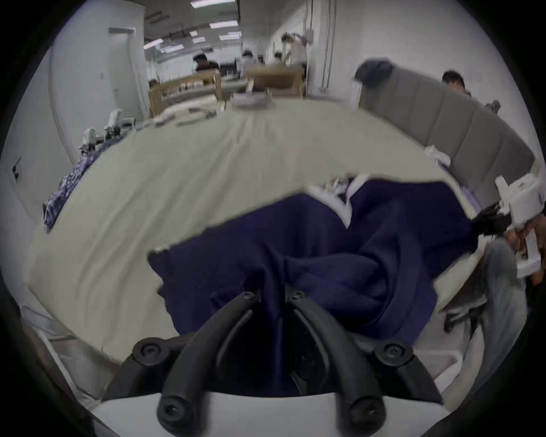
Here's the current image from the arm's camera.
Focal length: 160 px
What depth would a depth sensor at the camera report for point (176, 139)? The photo places point (176, 139) at a depth of 35.5 cm.
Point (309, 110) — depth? The camera depth at point (309, 110) is 55.9 cm.
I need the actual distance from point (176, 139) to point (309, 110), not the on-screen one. The distance separating point (176, 139) and point (309, 110) is roughly 51.5 cm.
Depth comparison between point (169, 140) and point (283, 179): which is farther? Checking point (169, 140) against point (283, 179), the farther from the camera turns out to be point (169, 140).
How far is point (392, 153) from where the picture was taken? The distance from the camera to point (392, 153) is 35.8 cm.
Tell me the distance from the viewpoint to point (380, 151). Measured from the camera, point (380, 151) is 35.3 cm away.
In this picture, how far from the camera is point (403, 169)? The distance between the camera and point (403, 169) comes out to 30.4 cm.
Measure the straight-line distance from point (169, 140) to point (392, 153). The segment joining point (169, 140) and point (392, 153) has a length of 63.1 cm.
